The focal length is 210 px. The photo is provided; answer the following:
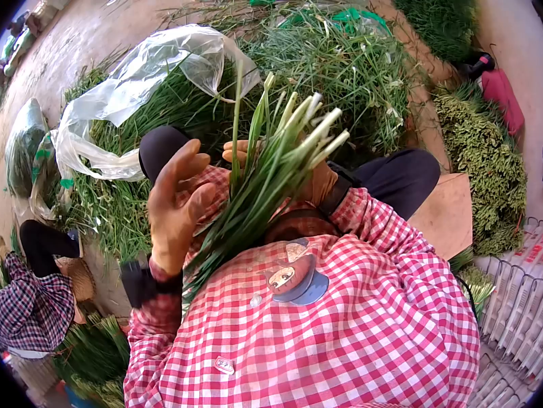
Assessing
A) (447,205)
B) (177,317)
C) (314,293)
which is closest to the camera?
(314,293)

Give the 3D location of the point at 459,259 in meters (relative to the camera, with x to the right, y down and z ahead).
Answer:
(0.850, 0.265, 0.642)

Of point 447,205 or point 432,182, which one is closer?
point 432,182

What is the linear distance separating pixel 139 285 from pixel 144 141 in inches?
9.53

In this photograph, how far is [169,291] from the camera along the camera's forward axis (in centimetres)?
25.3

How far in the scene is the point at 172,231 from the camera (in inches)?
8.77

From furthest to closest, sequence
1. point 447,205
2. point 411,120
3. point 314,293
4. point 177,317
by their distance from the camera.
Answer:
point 411,120 > point 447,205 > point 177,317 > point 314,293

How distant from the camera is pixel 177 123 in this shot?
20.93 inches

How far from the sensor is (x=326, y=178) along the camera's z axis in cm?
29.7

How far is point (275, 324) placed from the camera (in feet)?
0.530

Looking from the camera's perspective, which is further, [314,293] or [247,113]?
[247,113]

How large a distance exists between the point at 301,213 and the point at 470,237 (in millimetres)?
721

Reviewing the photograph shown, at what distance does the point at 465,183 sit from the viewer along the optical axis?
1.615ft

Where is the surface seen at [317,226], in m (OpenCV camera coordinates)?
(0.072, 0.036, 0.324)

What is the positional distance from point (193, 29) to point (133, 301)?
0.681m

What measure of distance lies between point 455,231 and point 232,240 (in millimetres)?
709

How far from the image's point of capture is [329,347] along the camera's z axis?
129 mm

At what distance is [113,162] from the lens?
0.444m

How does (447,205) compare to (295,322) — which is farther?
(447,205)

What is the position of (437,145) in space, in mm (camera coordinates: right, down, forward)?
(810, -282, 763)

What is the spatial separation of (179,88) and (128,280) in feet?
1.713

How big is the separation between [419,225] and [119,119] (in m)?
0.900

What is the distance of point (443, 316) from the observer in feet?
0.386
